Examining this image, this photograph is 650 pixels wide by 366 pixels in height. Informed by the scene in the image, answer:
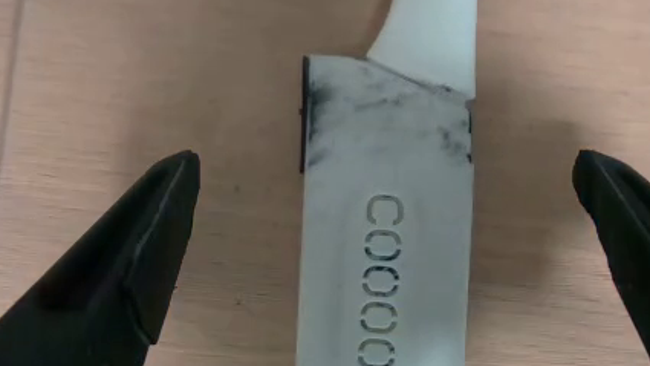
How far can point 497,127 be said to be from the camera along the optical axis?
0.14 meters

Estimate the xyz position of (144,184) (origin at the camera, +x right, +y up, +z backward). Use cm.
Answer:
(-3.8, 0.0, -10.9)

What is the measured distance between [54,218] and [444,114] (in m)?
0.11

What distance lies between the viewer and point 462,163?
127 millimetres

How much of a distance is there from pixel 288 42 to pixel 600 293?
117 millimetres

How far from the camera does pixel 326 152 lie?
127 mm

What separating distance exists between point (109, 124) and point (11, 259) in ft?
0.15

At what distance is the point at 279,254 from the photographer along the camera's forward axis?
0.15 m

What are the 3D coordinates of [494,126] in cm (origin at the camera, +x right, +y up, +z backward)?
(5.0, 1.7, -14.5)

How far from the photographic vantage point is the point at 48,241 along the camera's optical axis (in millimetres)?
144

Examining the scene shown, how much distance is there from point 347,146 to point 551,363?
0.290 ft

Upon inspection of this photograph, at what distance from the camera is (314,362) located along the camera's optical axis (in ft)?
0.41

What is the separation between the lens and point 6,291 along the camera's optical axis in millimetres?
144

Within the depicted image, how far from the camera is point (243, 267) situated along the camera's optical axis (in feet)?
0.48

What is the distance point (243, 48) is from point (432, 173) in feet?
0.21

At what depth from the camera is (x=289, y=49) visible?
0.14 meters

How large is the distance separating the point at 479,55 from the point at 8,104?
133 millimetres

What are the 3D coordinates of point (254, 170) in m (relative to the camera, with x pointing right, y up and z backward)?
(-0.020, 0.003, -0.145)
